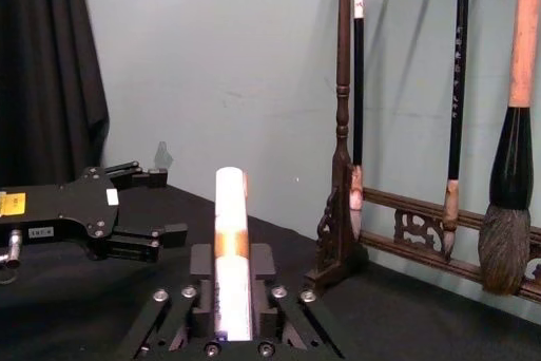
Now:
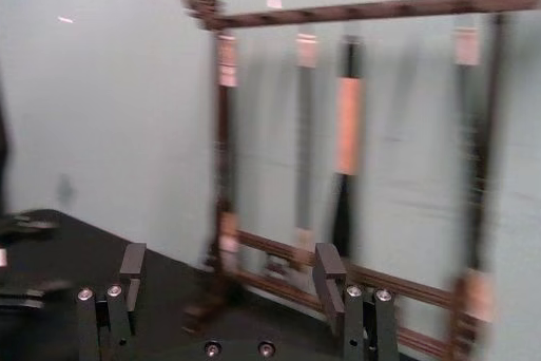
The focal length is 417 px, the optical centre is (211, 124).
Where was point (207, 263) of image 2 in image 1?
[327, 222]
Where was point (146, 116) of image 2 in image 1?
[249, 74]
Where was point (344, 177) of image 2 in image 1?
[522, 113]
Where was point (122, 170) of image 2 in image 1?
[222, 134]
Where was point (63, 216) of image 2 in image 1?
hidden
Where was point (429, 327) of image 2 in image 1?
out of view
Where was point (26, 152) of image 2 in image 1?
[122, 122]
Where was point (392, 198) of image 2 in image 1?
out of view
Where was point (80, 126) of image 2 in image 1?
[178, 91]
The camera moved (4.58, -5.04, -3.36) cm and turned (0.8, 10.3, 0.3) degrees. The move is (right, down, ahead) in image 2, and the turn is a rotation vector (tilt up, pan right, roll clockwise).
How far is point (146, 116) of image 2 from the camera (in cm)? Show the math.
In image 1: (249, 74)
Lens distortion: small
Without the rotation = (249, 74) rotated by (-0.8, -10.3, -0.3) degrees = (174, 80)
Disparity in y = 80 - 116 = -36 px
Pixels from centre = 80 - 124 = -44 px
Depth = (focal length * move down - pixels from centre * move ahead) / disparity = (417 * (-5.04) - (-44) * (-3.36)) / (-36) = (-2101.68 - 147.84) / (-36) = -2249.52 / (-36) = 62.5 cm
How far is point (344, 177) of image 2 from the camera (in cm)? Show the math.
In image 1: (522, 113)
Lens distortion: small
Without the rotation = (522, 113) rotated by (-0.8, -10.3, -0.3) degrees = (418, 118)
Disparity in x = 418 - 344 = 74 px
Pixels from centre = 418 - 211 = 207 px
Depth = (focal length * move right - pixels from centre * move ahead) / disparity = (417 * 4.58 - 207 * (-3.36)) / 74 = (1909.86 - (-695.52)) / 74 = 2605.38 / 74 = 35.2 cm
